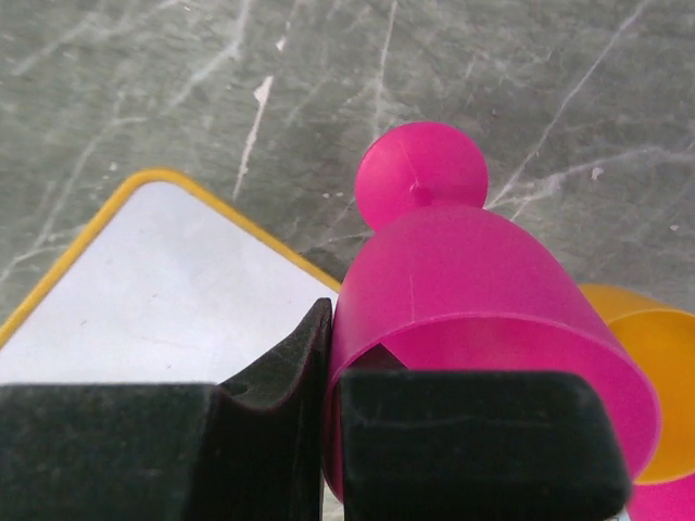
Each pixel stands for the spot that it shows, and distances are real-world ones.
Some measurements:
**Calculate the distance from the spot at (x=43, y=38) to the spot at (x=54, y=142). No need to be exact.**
78 mm

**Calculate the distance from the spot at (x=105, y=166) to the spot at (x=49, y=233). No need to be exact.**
78 mm

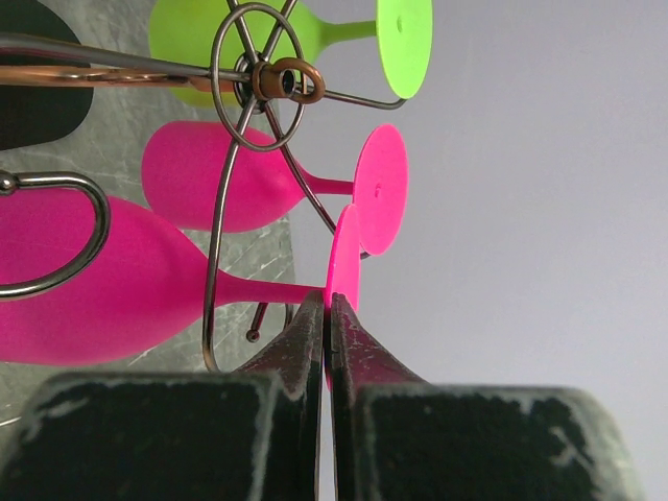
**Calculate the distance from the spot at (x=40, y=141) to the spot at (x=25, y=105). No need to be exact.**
32 mm

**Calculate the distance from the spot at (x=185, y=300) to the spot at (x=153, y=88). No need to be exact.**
383 mm

